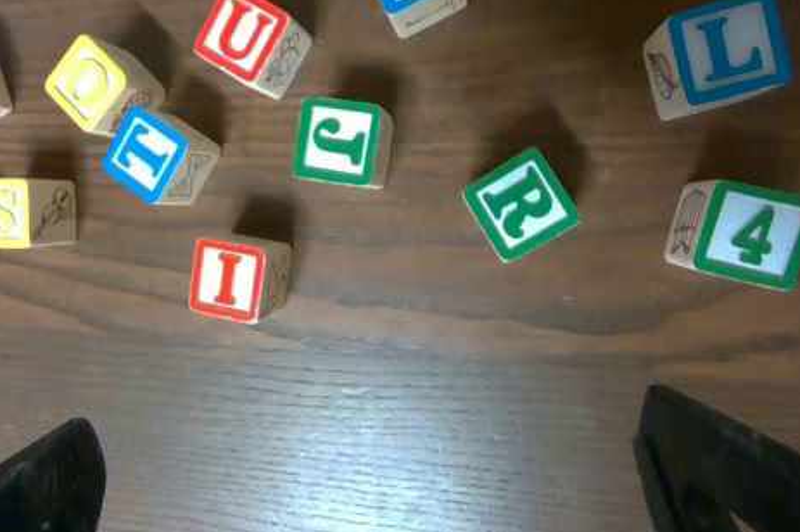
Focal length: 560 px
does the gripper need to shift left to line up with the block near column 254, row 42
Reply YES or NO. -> YES.
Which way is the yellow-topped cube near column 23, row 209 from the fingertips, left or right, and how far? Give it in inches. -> Left 6in.
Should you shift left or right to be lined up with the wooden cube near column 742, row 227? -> Right.
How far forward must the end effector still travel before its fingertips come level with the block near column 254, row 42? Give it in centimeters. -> 15cm.
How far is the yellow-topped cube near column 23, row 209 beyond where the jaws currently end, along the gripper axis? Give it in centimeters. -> 15cm.
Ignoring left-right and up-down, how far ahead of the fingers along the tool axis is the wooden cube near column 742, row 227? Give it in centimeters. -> 9cm.
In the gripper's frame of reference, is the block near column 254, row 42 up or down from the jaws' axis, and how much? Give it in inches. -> Up 2in.
